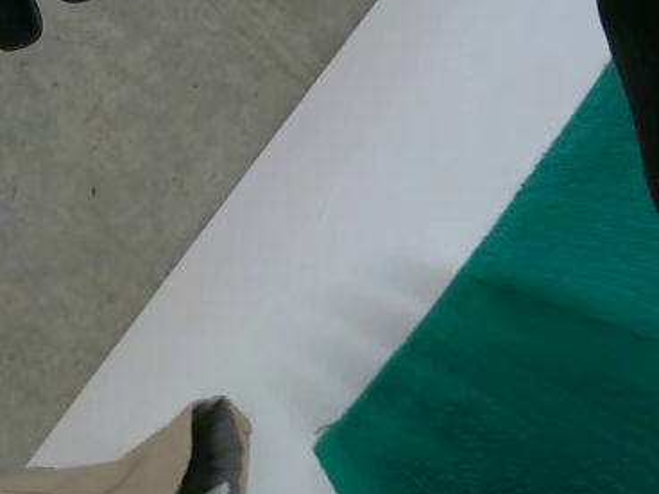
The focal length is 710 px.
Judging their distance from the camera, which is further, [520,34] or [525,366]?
[520,34]

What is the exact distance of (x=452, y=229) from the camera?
0.337 metres

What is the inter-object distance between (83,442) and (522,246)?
0.394 meters

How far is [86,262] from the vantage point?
0.609 metres

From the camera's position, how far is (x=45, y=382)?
0.612 meters

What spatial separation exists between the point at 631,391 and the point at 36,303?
20.12 inches

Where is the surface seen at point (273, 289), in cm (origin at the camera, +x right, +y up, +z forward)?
(-3.6, -2.6, 44.7)

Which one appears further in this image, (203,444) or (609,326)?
(203,444)

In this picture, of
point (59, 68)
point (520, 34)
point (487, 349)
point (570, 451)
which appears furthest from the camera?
point (59, 68)

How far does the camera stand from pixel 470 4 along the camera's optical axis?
491 mm

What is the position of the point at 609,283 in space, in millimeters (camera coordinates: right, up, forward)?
(97, -12, 250)

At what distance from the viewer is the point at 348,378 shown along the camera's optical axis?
32.7 cm

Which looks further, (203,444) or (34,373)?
(34,373)

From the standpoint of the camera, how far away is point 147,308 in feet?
2.053

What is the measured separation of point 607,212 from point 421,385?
9.8 centimetres

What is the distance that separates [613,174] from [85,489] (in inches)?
12.36

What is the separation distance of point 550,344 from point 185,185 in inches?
17.56

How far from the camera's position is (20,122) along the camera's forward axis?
567 millimetres

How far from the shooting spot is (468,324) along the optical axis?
11.37 inches

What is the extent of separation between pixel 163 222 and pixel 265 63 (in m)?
0.176

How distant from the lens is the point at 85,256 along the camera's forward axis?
608 mm

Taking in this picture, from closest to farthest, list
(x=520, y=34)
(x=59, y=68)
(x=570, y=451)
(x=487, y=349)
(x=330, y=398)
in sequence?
1. (x=570, y=451)
2. (x=487, y=349)
3. (x=330, y=398)
4. (x=520, y=34)
5. (x=59, y=68)

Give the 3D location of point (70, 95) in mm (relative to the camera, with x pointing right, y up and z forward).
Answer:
(-221, 129, 580)
